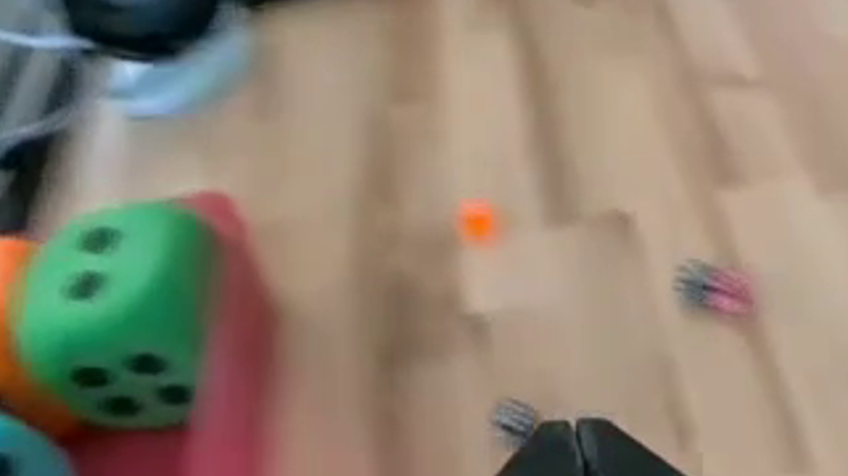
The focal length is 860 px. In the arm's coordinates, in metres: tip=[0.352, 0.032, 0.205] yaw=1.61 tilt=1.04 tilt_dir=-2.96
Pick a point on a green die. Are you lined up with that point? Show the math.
Green die: pixel (112, 310)
Where the gripper would land if lowered vertically: below the picture
Gap right in the picture ≈ -0.208 m
Gap up in the picture ≈ 0.163 m
Picture right, in the arm's axes = (cos(yaw), sin(yaw)) = (cos(1.61), sin(1.61)) = (-0.039, 0.999)
Picture up, in the arm's axes = (-sin(yaw), cos(yaw)) = (-0.999, -0.039)
Move = gap right · picture right + gap up · picture up = -0.208 · (-0.039, 0.999) + 0.163 · (-0.999, -0.039) = (-0.155, -0.214) m
Goal = tip + move = (0.352, 0.032) + (-0.155, -0.214) = (0.197, -0.182) m
Length of the move = √((-0.155)² + (-0.214)²) = 0.264 m
Lined up (within 0.02 m)? 0.264 ≥ 0.02, so no
